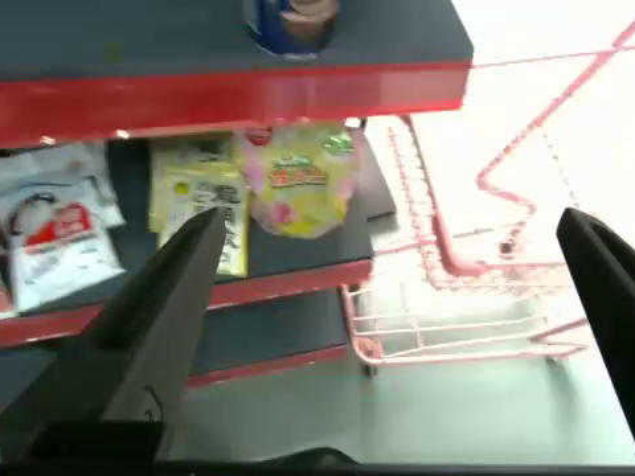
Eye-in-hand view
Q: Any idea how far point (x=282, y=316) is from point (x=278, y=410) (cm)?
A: It comes to 21.7 centimetres.
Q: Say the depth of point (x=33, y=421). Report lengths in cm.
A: Close to 6.7 centimetres.
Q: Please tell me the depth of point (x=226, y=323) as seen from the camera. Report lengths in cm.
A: Point (x=226, y=323) sits about 99.9 centimetres away.
